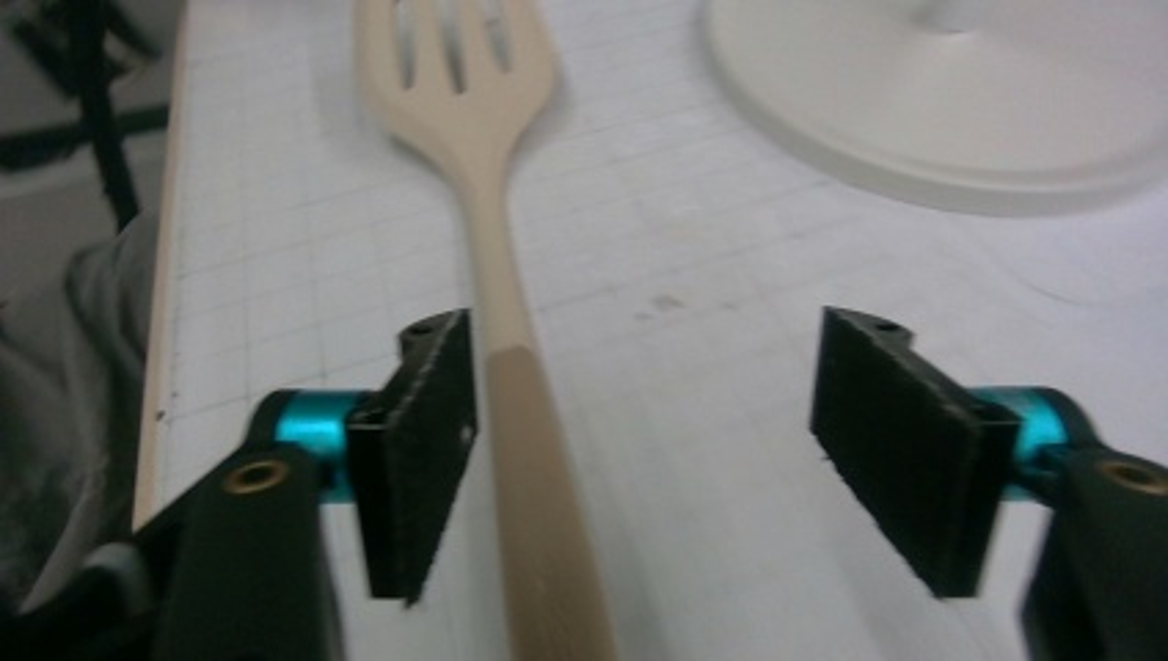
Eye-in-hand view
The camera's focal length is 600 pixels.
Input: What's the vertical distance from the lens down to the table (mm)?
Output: The camera is at 161 millimetres.
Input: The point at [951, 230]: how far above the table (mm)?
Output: It's 0 millimetres up.
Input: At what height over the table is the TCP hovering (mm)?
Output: The tips are 63 millimetres up.
